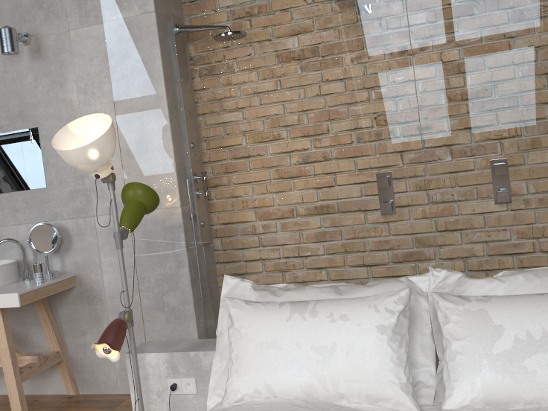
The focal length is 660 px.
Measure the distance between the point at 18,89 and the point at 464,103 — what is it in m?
2.71

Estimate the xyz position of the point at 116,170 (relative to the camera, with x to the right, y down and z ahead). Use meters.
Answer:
(-0.94, -0.21, 3.89)

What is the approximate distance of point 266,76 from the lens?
294 centimetres

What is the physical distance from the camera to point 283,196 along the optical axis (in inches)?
117

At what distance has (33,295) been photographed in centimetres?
362

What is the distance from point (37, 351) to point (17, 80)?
173 cm

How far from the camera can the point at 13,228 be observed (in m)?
4.13

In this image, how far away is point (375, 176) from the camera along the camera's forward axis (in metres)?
2.85

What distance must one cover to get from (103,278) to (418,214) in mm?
2060

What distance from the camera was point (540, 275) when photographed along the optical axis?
2.43 m

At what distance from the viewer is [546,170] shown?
2671 millimetres

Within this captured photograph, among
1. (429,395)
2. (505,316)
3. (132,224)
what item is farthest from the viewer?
(132,224)

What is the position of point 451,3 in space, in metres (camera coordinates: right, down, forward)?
(0.72, -0.82, 2.70)

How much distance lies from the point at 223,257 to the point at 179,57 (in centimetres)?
95

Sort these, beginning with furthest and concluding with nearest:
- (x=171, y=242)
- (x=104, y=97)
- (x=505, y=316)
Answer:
(x=104, y=97), (x=171, y=242), (x=505, y=316)

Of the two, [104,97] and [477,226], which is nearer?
[477,226]

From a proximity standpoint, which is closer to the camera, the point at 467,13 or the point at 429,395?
the point at 429,395

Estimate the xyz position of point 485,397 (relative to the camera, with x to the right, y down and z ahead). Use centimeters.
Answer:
(68, 62, 218)

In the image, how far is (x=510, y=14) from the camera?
2650 millimetres

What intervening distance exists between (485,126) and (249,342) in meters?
1.28

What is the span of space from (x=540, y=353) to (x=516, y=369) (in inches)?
3.7

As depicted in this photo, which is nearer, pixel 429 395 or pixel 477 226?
pixel 429 395

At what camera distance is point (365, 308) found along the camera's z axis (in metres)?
2.39
